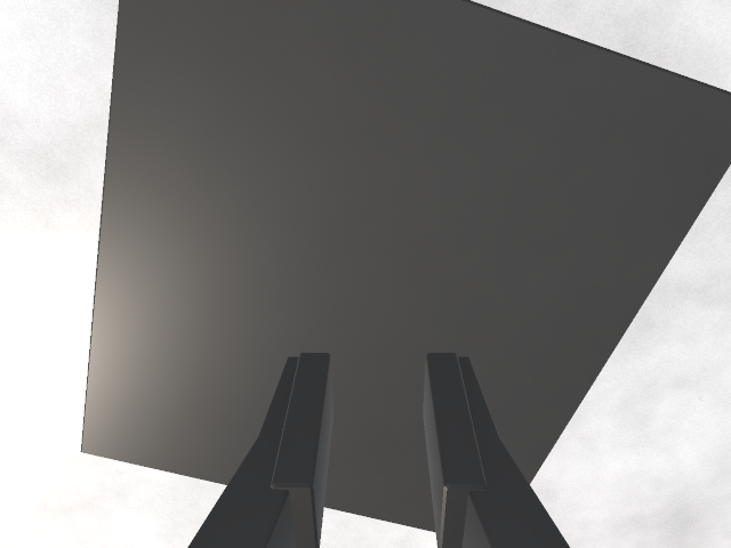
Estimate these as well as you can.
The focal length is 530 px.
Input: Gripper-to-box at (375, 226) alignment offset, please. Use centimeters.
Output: 0.1 centimetres to the left, then 1.4 centimetres up
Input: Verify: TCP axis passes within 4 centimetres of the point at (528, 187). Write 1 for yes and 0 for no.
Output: 0
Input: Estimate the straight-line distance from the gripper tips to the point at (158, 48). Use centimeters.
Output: around 11.7 centimetres
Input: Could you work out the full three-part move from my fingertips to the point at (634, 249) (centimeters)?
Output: 8.8 centimetres to the right, then 0.6 centimetres up, then 6.6 centimetres forward
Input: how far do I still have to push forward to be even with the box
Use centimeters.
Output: around 6.6 centimetres
